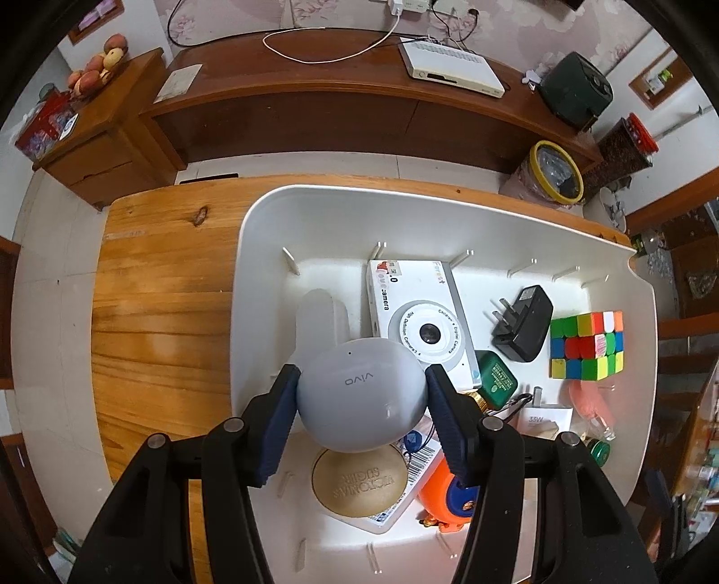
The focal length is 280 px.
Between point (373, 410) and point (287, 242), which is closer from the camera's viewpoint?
point (373, 410)

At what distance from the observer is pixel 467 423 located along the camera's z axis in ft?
0.247

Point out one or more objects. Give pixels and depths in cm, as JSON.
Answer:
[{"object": "gold round tin", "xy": [359, 480], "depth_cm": 12.0}, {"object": "pale grey earbud case", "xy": [359, 395], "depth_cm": 9.7}, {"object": "white bin", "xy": [251, 251], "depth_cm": 10.5}]

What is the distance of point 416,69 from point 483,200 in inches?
25.72

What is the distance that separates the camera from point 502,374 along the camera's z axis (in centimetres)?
15.3

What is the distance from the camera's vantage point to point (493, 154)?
0.875m

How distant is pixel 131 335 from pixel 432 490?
24.2 cm

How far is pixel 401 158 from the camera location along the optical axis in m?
0.948

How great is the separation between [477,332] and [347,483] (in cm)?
14.0

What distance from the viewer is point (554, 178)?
746 mm

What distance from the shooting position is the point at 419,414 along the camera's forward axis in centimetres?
10.1

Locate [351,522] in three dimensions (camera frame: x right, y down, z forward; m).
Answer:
(-0.006, 0.137, 0.129)

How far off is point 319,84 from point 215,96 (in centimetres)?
29.5

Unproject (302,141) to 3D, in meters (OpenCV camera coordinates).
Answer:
(-0.202, -0.551, 0.833)

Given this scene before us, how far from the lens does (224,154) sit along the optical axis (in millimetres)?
842

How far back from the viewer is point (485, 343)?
0.636 feet

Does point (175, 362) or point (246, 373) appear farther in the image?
point (175, 362)

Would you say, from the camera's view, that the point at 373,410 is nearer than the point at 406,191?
Yes
